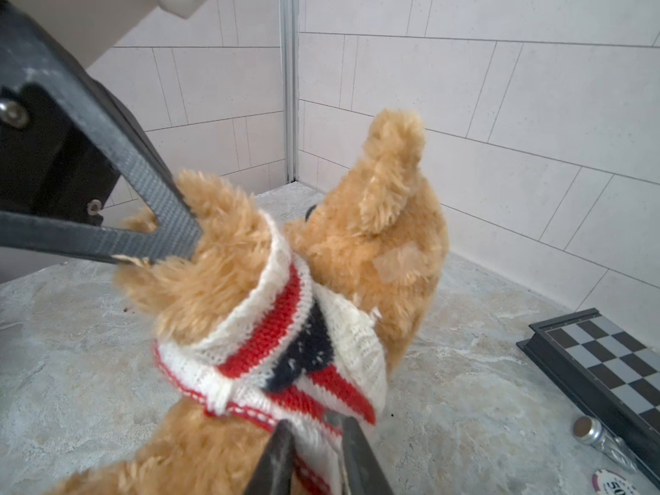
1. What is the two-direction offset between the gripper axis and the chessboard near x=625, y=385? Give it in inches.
Right: 14.6 in / down: 6.7 in
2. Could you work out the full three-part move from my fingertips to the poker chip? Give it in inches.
Right: 12.0 in / down: 8.6 in / forward: 4.0 in
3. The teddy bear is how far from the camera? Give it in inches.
3.4 in
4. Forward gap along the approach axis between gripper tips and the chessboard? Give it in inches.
6.9 in
